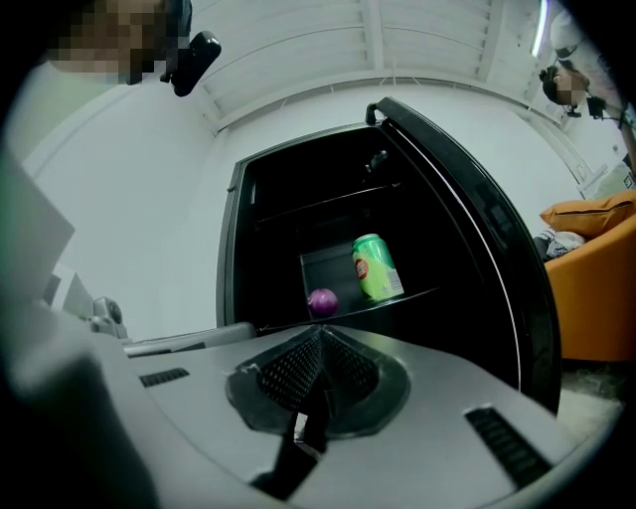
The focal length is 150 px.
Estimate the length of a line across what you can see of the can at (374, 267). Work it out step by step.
Actual size ~ 5.9 cm
Opposite edges: (357, 274), (391, 261)
Size in pixels = sqrt((391 - 357)**2 + (274 - 261)**2) = 36 px
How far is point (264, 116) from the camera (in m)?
1.283
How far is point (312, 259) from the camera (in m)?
0.511
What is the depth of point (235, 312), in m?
0.177
